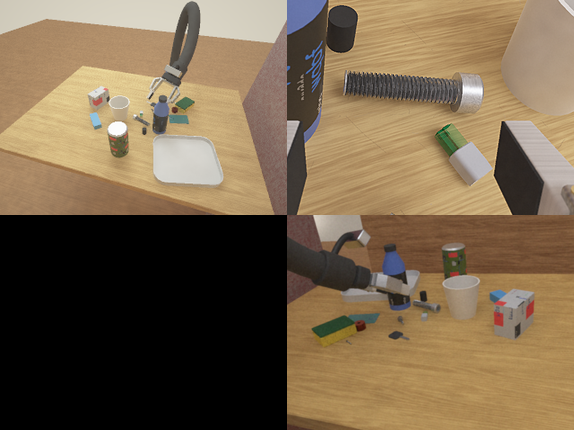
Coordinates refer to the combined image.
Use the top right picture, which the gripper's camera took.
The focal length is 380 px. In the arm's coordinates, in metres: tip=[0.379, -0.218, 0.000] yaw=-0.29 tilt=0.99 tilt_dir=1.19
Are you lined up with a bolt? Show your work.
Bolt: pixel (420, 89)
Going straight down, the gripper lands at: (370, 207)
Gap right in the picture ~ 0.026 m
Gap up in the picture ~ 0.064 m
Picture right, in the arm's axes = (cos(yaw), sin(yaw)) = (cos(-0.29), sin(-0.29)) = (0.958, -0.286)
Picture up, in the arm's axes = (-sin(yaw), cos(yaw)) = (0.286, 0.958)
Move = gap right * picture right + gap up * picture up = 0.026 * (0.958, -0.286) + 0.064 * (0.286, 0.958) = (0.043, 0.054) m
New position = tip + move = (0.379, -0.218) + (0.043, 0.054) = (0.422, -0.164) m
Length of the move = sqrt(0.043**2 + 0.054**2) = 0.069 m
Lined up (within 0.02 m)? 0.069 >= 0.02, so no
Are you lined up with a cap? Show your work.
Cap: pixel (341, 28)
Going straight down, the gripper lands at: (370, 207)
Gap right in the picture ~ -0.022 m
Gap up in the picture ~ 0.099 m
Picture right, in the arm's axes = (cos(yaw), sin(yaw)) = (cos(-0.29), sin(-0.29)) = (0.958, -0.286)
Picture up, in the arm's axes = (-sin(yaw), cos(yaw)) = (0.286, 0.958)
Move = gap right * picture right + gap up * picture up = -0.022 * (0.958, -0.286) + 0.099 * (0.286, 0.958) = (0.007, 0.101) m
New position = tip + move = (0.379, -0.218) + (0.007, 0.101) = (0.386, -0.117) m
Length of the move = sqrt(0.007**2 + 0.101**2) = 0.101 m
Lined up (within 0.02 m)? 0.101 >= 0.02, so no
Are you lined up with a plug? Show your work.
Plug: pixel (462, 155)
Going straight down, the gripper lands at: (370, 207)
Gap right in the picture ~ 0.049 m
Gap up in the picture ~ 0.026 m
Picture right, in the arm's axes = (cos(yaw), sin(yaw)) = (cos(-0.29), sin(-0.29)) = (0.958, -0.286)
Picture up, in the arm's axes = (-sin(yaw), cos(yaw)) = (0.286, 0.958)
Move = gap right * picture right + gap up * picture up = 0.049 * (0.958, -0.286) + 0.026 * (0.286, 0.958) = (0.054, 0.011) m
New position = tip + move = (0.379, -0.218) + (0.054, 0.011) = (0.433, -0.207) m
Length of the move = sqrt(0.054**2 + 0.011**2) = 0.055 m
Lined up (within 0.02 m)? 0.055 >= 0.02, so no
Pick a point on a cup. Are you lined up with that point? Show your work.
Cup: pixel (567, 46)
Going straight down, the gripper lands at: (370, 207)
Gap right in the picture ~ 0.091 m
Gap up in the picture ~ 0.066 m
Picture right, in the arm's axes = (cos(yaw), sin(yaw)) = (cos(-0.29), sin(-0.29)) = (0.958, -0.286)
Picture up, in the arm's axes = (-sin(yaw), cos(yaw)) = (0.286, 0.958)
Move = gap right * picture right + gap up * picture up = 0.091 * (0.958, -0.286) + 0.066 * (0.286, 0.958) = (0.106, 0.037) m
New position = tip + move = (0.379, -0.218) + (0.106, 0.037) = (0.485, -0.181) m
Length of the move = sqrt(0.106**2 + 0.037**2) = 0.112 m
Lined up (within 0.02 m)? 0.112 >= 0.02, so no
